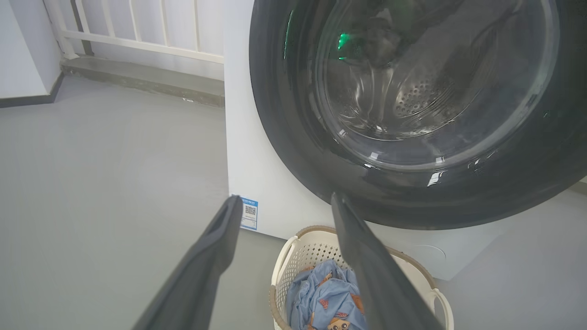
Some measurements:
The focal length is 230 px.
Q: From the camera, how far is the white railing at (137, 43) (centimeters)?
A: About 120.1 centimeters.
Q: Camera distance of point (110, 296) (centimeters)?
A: About 44.9 centimeters.
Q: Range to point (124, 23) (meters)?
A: About 1.159 meters.
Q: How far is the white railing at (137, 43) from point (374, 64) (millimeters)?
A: About 1366 millimeters.
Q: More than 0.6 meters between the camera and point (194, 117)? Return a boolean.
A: True
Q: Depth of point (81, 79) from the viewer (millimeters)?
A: About 1313 millimeters.
